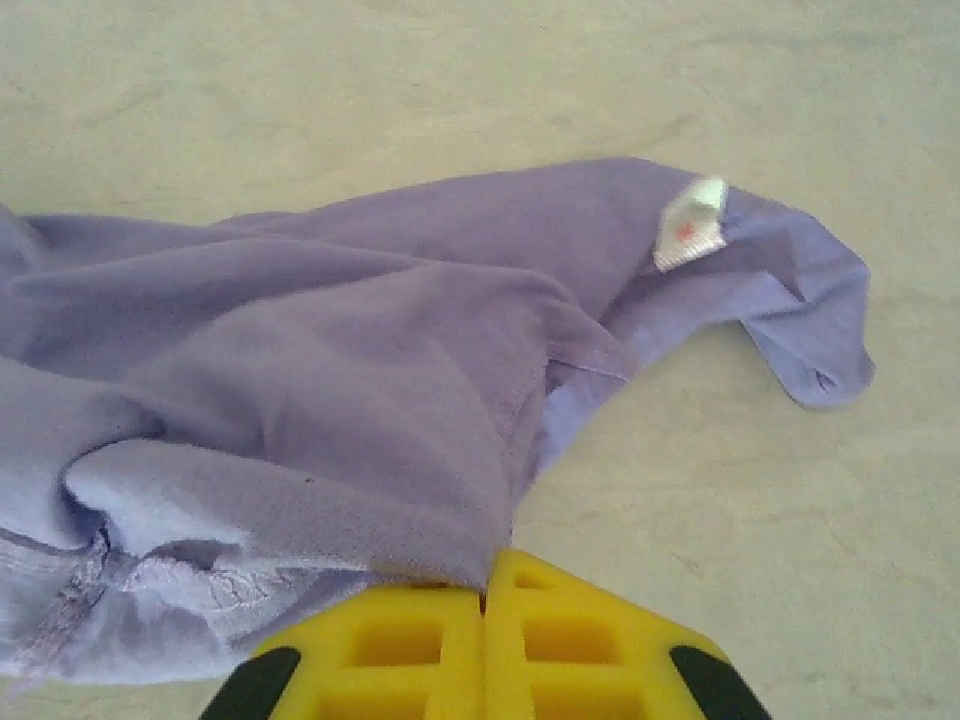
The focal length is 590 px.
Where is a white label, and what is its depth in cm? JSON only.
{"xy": [690, 225], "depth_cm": 25.6}
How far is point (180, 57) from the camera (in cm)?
30.4
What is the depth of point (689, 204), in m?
0.259
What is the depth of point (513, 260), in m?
0.254
